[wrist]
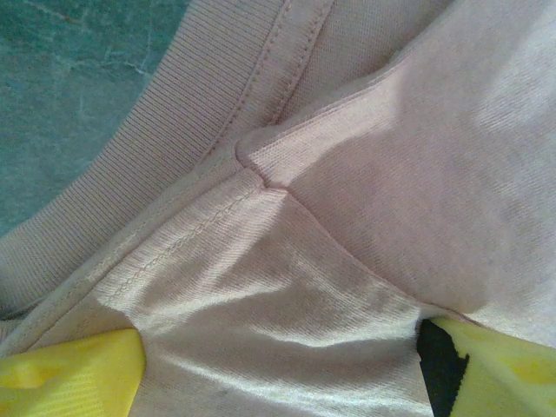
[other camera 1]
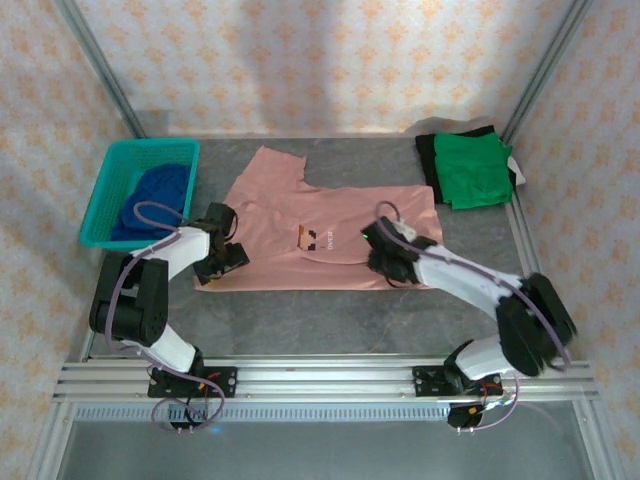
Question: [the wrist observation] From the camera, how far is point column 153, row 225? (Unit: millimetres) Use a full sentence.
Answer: From where the picture was taken, point column 153, row 225 is about 79 mm away.

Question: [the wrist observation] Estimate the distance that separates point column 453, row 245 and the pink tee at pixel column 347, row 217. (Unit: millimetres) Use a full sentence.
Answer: The 3D distance between point column 453, row 245 and the pink tee at pixel column 347, row 217 comes to 27 mm.

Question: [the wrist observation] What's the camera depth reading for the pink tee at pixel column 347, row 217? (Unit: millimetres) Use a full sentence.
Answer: The distance between the lens and the pink tee at pixel column 347, row 217 is 82 mm.

